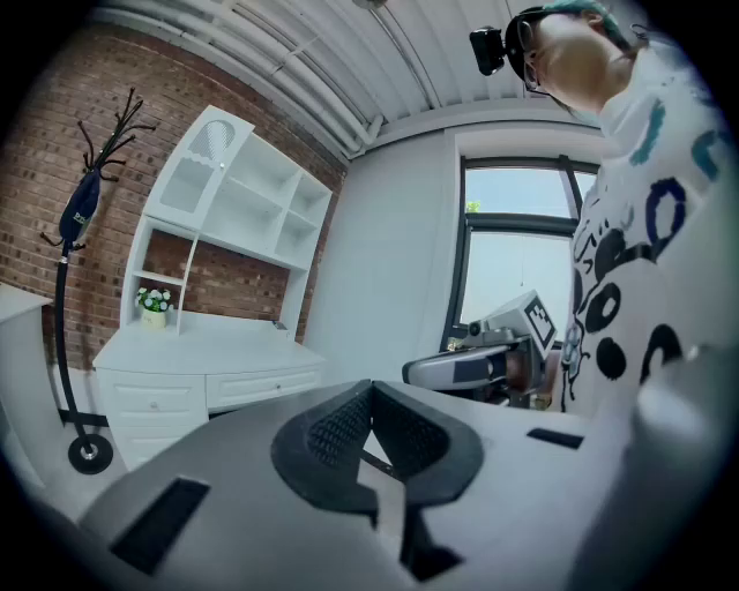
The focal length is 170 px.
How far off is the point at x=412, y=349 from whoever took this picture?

about 1021 mm

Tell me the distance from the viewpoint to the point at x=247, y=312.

about 1107 mm

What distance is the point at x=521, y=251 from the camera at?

about 980 mm

